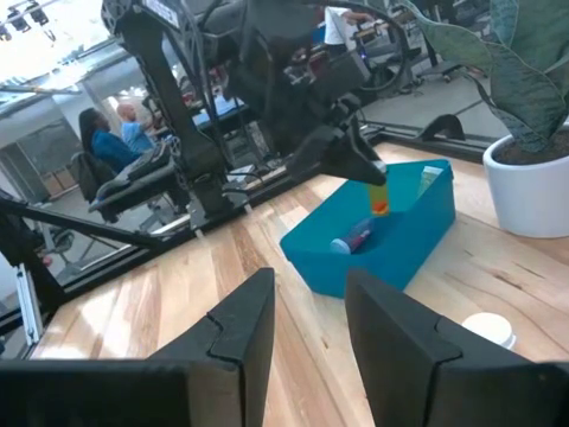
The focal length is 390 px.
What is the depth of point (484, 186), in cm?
47.0
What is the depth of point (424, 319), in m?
0.073
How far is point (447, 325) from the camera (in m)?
0.071
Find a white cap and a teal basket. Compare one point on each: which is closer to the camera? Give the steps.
White cap: pixel (490, 325), depth ≈ 22.4 cm
Teal basket: pixel (408, 231), depth ≈ 36.3 cm
Compare the depths: 22.4 < 36.3
Closer: white cap
